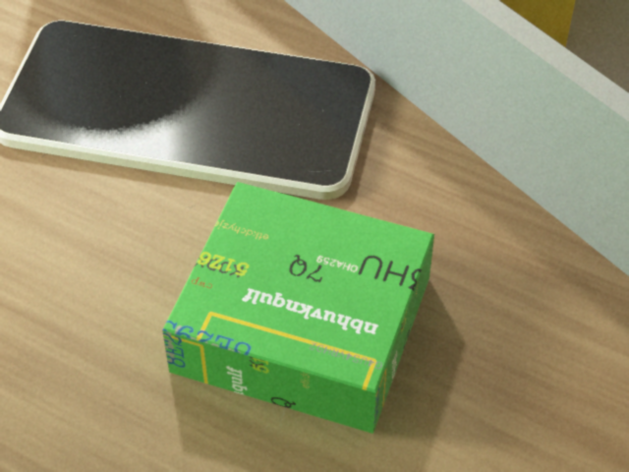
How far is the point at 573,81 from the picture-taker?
1.600 ft

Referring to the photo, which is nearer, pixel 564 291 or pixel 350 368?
pixel 350 368

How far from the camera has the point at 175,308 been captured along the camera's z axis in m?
0.48

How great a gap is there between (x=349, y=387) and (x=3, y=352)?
13.8 cm

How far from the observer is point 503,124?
53.8cm

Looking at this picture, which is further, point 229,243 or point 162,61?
point 162,61

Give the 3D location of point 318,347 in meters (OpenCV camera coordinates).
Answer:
(0.002, 0.040, 0.468)

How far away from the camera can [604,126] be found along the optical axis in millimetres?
487

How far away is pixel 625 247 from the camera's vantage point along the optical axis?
51.6 cm

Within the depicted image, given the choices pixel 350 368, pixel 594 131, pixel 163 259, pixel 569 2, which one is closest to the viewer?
pixel 350 368

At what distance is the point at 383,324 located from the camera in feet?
1.55

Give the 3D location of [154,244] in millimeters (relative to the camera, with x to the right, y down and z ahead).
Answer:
(-65, 3, 535)

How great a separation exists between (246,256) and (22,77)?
158 millimetres

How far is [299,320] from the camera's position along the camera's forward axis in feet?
1.56

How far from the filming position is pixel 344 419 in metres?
0.48

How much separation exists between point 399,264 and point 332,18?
15.7 centimetres

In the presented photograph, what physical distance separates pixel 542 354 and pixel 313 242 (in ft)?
0.32

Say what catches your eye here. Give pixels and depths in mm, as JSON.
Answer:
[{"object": "box", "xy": [300, 306], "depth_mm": 479}]
